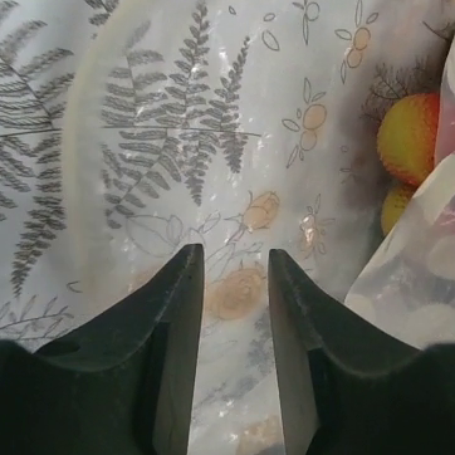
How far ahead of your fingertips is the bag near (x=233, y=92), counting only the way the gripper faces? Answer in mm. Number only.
56

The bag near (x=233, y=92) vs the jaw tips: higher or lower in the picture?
Higher.

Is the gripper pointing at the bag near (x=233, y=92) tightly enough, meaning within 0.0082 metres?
No.

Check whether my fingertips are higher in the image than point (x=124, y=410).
Yes.

